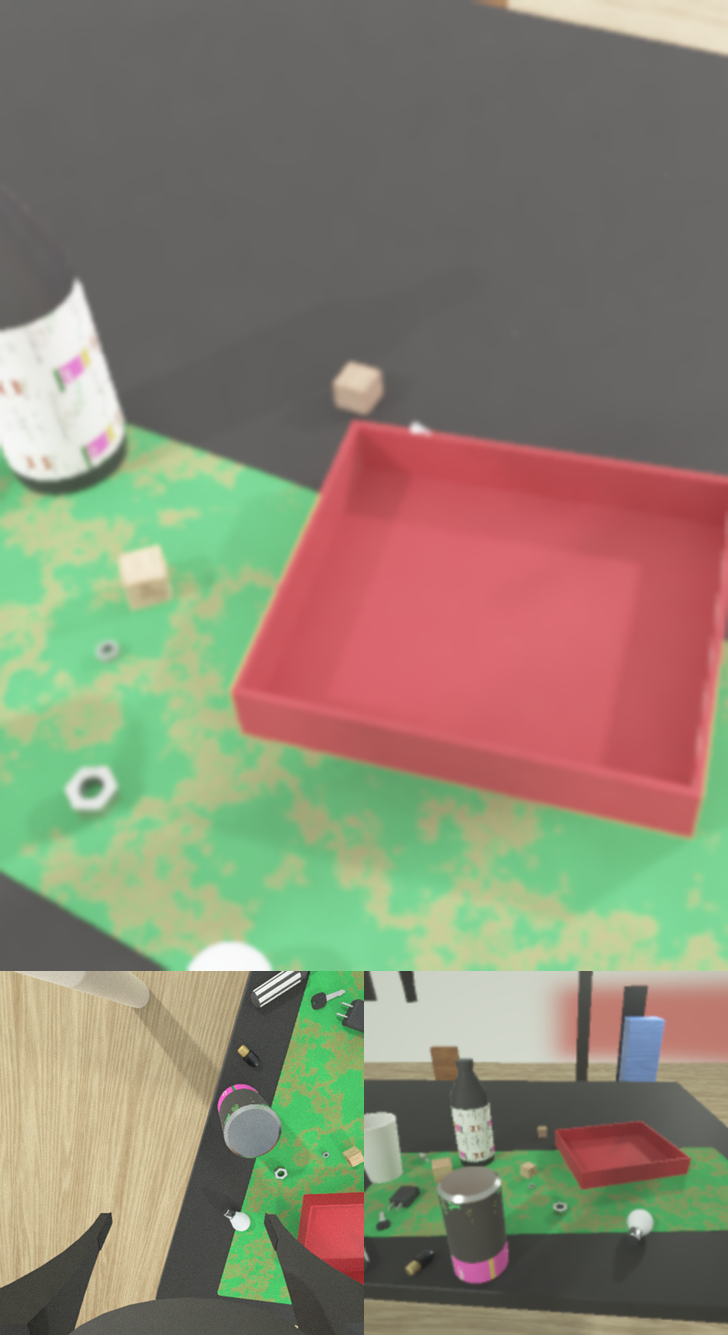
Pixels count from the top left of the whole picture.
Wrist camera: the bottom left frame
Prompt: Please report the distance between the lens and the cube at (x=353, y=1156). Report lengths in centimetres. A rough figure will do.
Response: 41 cm

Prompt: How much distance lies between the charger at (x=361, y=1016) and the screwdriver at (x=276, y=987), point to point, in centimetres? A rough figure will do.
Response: 12 cm

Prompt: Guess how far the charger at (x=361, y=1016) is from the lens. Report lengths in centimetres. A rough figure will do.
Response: 33 cm

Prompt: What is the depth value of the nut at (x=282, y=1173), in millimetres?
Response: 449 mm

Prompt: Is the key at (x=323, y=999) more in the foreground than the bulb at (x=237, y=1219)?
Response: yep

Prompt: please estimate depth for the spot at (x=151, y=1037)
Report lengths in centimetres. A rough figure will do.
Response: 103 cm

